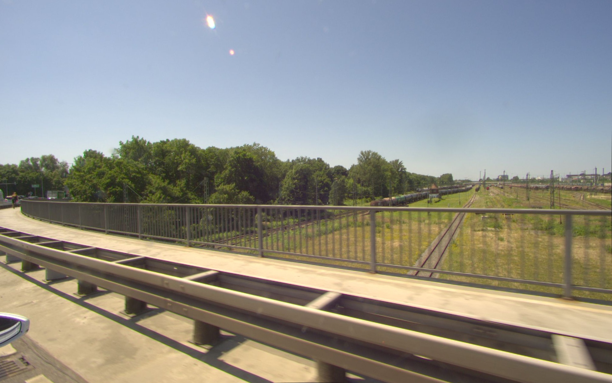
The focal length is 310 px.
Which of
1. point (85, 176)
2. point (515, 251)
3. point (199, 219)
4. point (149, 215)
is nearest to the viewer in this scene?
point (199, 219)

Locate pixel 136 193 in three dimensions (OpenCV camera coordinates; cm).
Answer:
(-3954, -87, 7283)

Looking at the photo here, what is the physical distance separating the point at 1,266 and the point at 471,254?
45911 millimetres

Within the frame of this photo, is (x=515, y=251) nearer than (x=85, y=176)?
Yes

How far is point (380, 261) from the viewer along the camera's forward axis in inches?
1564

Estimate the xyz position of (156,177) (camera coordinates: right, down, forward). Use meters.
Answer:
(-37.00, -4.57, 77.03)

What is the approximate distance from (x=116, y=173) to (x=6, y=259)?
67204mm

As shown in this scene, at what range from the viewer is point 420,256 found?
43369mm

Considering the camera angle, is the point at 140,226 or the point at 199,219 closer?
the point at 199,219

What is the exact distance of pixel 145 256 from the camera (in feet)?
21.6

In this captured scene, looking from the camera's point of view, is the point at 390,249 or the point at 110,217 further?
the point at 390,249

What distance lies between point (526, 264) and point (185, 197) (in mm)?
67834

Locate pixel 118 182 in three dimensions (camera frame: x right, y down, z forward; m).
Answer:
(-38.70, -2.89, 64.57)

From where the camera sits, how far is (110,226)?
1022cm

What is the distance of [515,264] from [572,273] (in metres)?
5.37

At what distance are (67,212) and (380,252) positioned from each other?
38.3 m

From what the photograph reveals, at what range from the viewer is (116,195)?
2497 inches

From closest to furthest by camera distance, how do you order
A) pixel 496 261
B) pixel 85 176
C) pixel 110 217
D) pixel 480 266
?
pixel 110 217, pixel 480 266, pixel 496 261, pixel 85 176

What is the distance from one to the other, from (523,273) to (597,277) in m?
6.30

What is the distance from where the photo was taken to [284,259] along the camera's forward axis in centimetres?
4246

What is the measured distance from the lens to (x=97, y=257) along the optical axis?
4505 mm

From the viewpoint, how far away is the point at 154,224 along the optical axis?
28.0 feet

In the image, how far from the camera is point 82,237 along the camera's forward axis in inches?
378
